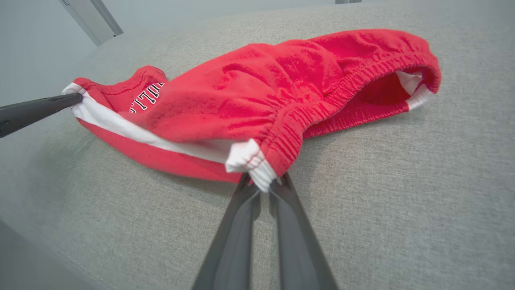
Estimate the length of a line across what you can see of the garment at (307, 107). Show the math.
Physical size ≈ 27.2 cm
Endpoints: (112, 146), (440, 82)
Apparent size = √((440 - 112)² + (146 - 82)²) = 334 px
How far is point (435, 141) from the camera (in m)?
0.147
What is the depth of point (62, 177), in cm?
23.8
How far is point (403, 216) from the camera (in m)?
0.128
